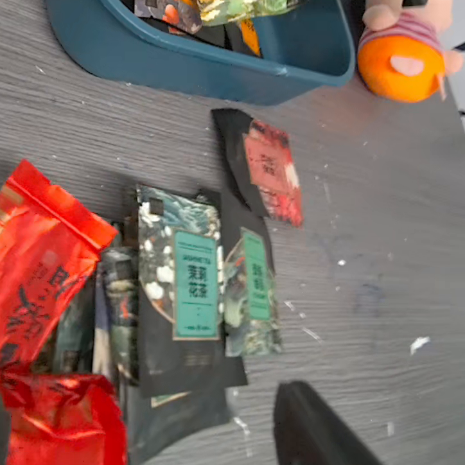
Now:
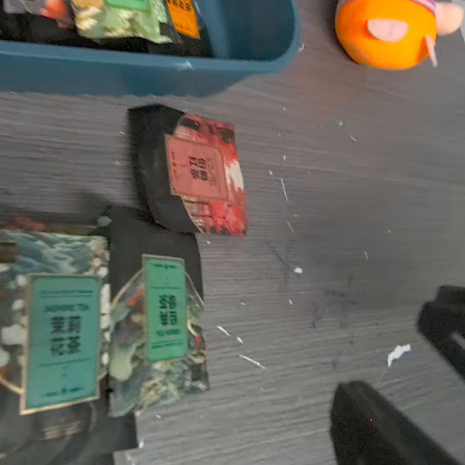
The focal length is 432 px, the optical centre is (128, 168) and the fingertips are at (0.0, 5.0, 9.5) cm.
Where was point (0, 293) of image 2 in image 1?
[155, 239]
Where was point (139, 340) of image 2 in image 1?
[244, 297]
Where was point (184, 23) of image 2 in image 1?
[251, 41]
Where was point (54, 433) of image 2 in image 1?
[193, 361]
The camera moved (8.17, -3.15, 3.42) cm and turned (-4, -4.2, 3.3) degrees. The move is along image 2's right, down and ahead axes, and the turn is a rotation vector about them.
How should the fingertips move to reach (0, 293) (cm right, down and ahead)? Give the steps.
Same point in image 1: (155, 239)
Lens distortion: small
With the camera's turn undone = (155, 239) rotated by (4, 4.2, -3.3) degrees = (190, 206)
Disparity in x = 190 − 0 = 190 px
Pixels from centre = 190 − 128 = 62 px
Depth = (focal length × move right − pixels from centre × move ahead) / disparity = (432 × 8.17 − 62 × 3.42) / 190 = (3529.44 − 212.04) / 190 = 3317.4 / 190 = 17.5 cm
Right of the camera ≈ -5.2 cm
Down from the camera ≈ 4.8 cm
Offset = (right, down, depth) − fingertips = (-5.2, 4.8, 17.5) − (0.0, 5.0, 9.5) = (-5.2, -0.2, 8.0) cm
Between the fingers? no
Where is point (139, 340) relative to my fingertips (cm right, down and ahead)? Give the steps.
Same point in image 1: (244, 297)
Lens distortion: small
With the camera's turn undone = (244, 297) rotated by (4, 4.2, -3.3) degrees = (283, 260)
Disparity in x = 283 − 139 = 144 px
Pixels from centre = 283 − 128 = 155 px
Depth = (focal length × move right − pixels from centre × move ahead) / disparity = (432 × 8.17 − 155 × 3.42) / 144 = (3529.44 − 530.1) / 144 = 2999.34 / 144 = 20.8 cm
Right of the camera ≈ 0.5 cm
Down from the camera ≈ 7.8 cm
Offset = (right, down, depth) − fingertips = (0.5, 7.8, 20.8) − (0.0, 5.0, 9.5) = (0.5, 2.8, 11.3) cm
Between the fingers? no
